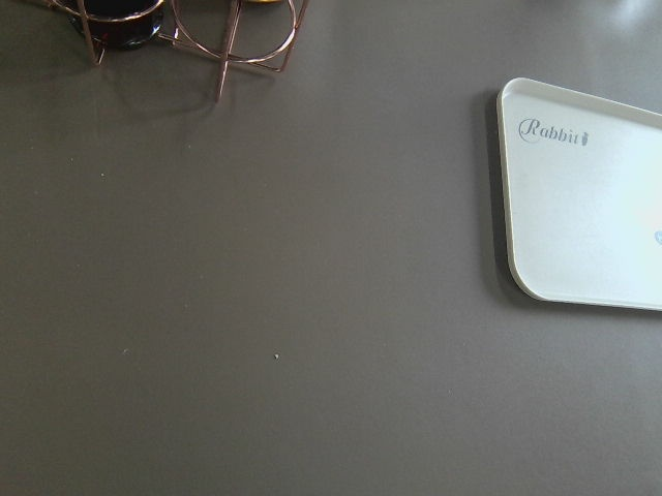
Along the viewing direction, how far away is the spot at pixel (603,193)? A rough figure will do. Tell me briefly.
The depth of the spot at pixel (603,193) is 19 in.
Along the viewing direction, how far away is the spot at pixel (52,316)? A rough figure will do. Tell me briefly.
The depth of the spot at pixel (52,316) is 12 in.
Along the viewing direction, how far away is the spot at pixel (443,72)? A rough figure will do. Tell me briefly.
The depth of the spot at pixel (443,72) is 18 in.
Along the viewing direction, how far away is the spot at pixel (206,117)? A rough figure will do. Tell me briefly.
The depth of the spot at pixel (206,117) is 15 in.
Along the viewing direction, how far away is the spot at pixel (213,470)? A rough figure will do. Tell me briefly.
The depth of the spot at pixel (213,470) is 12 in.
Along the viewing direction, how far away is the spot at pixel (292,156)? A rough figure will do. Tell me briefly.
The depth of the spot at pixel (292,156) is 15 in.
